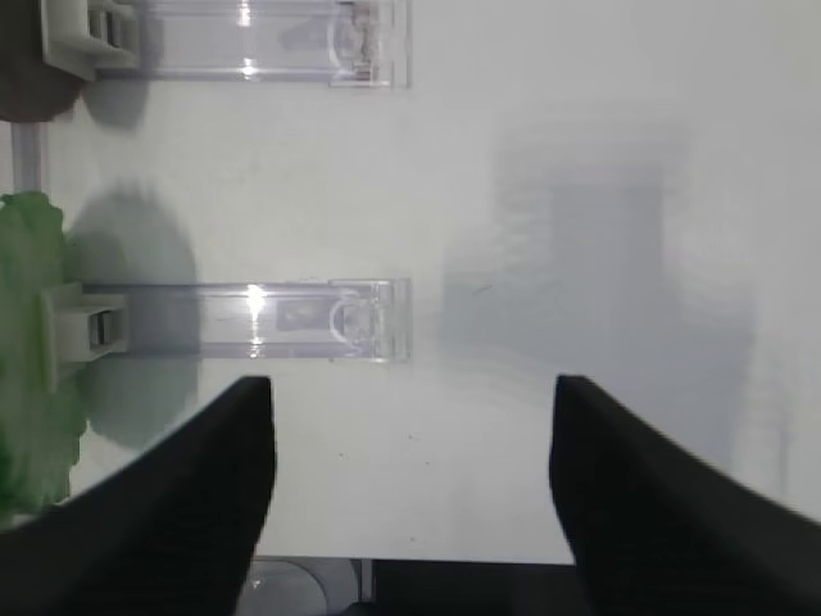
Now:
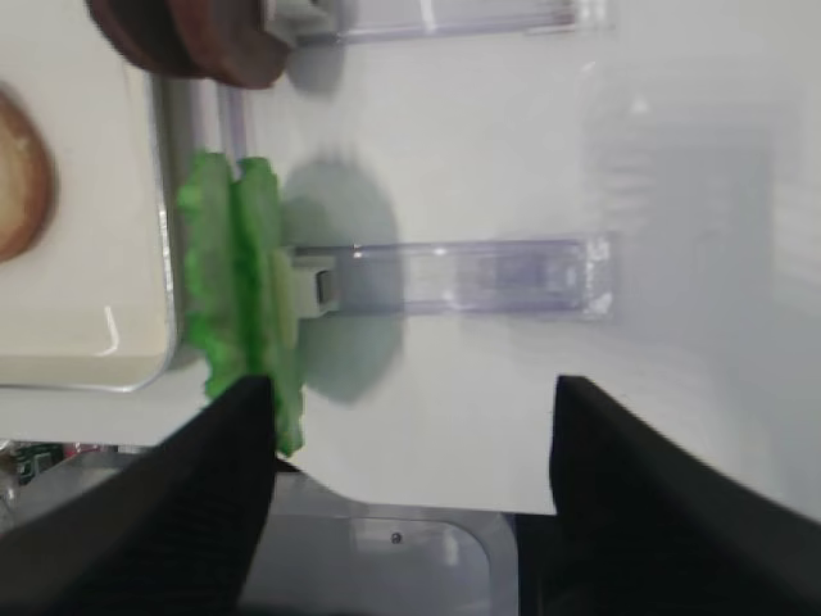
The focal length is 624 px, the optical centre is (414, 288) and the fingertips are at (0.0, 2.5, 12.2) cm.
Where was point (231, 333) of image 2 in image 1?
out of view
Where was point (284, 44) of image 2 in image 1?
[75, 76]
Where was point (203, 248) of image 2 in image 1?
out of view
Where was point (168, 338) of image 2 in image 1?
out of view
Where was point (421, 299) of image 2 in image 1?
[218, 341]
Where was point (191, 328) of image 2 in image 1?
out of view
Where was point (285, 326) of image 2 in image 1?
[47, 371]
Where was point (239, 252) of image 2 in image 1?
out of view
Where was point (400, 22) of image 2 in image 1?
[206, 63]
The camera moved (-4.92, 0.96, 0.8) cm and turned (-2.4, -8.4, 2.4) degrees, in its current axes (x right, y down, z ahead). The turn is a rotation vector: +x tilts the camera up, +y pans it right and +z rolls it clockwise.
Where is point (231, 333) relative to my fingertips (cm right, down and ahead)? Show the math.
Match in image 1: out of view, so can't triangulate
Depth by eye ~ 18.4 cm
Right of the camera = (x - centre x) * depth / focal length = (231 - 414) * 18.4 / 624 = -5.4 cm
Down from the camera = (y - centre y) * depth / focal length = (333 - 288) * 18.4 / 624 = 1.3 cm
Offset = (right, down, depth) - fingertips = (-5.4, 1.3, 18.4) - (0.0, 2.5, 12.2) = (-5.4, -1.2, 6.2) cm
Would the fingertips close on that exact spot? no
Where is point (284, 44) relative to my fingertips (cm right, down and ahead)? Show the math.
Match in image 1: (75, 76)
Lens distortion: small
With the camera's turn undone = (75, 76) rotated by (2.4, 8.4, -2.4) degrees = (173, 73)
Shift in x = 173 - 284 = -111 px
Pixels from centre = 173 - 414 = -241 px
Depth = (focal length * move right - pixels from centre * move ahead) / shift = (624 * (-4.92) - (-241) * 0.8) / (-111) = (-3070.08 - (-192.8)) / (-111) = -2877.28 / (-111) = 25.9 cm
Right of the camera ~ -5.3 cm
Down from the camera ~ -10.0 cm
Offset = (right, down, depth) - fingertips = (-5.3, -10.0, 25.9) - (0.0, 2.5, 12.2) = (-5.3, -12.5, 13.7) cm
Would the fingertips close on that exact spot? no
